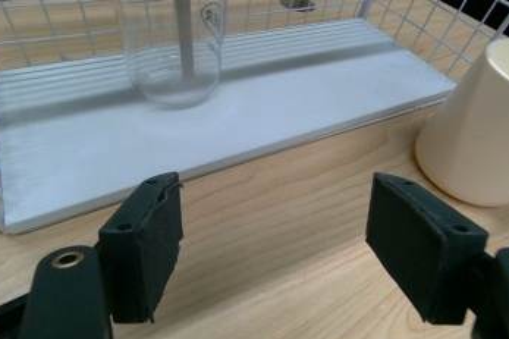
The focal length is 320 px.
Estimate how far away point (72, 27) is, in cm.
33.4
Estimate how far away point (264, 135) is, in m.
0.24
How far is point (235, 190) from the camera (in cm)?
22.3
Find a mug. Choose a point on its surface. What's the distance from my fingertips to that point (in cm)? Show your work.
Where the fingertips would meet: at (272, 194), depth ≈ 11.2 cm
Mug: at (497, 124), depth ≈ 19.3 cm
Forward = object depth − fingertip depth = 19.3 − 11.2 = 8.1 cm
Right of the fingertips ≈ 14.6 cm
Down from the fingertips ≈ -3.8 cm
Total distance = √(forward² + right² + down²) = √(8.1² + 14.6² + (-3.8)²) = 17.1 cm
